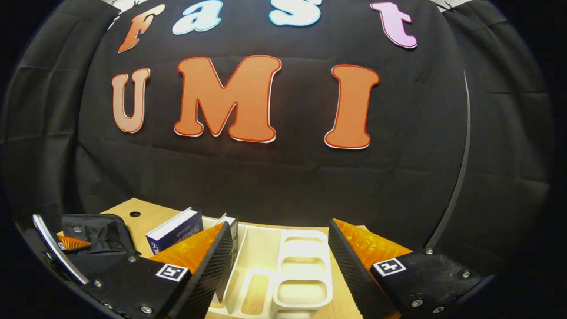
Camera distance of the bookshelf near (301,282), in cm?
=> 26 cm
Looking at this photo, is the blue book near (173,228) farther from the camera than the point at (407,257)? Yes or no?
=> Yes
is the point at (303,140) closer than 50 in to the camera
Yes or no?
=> Yes
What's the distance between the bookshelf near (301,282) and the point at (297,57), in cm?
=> 62 cm
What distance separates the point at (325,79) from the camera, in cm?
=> 49 cm
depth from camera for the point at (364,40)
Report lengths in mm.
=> 442 mm
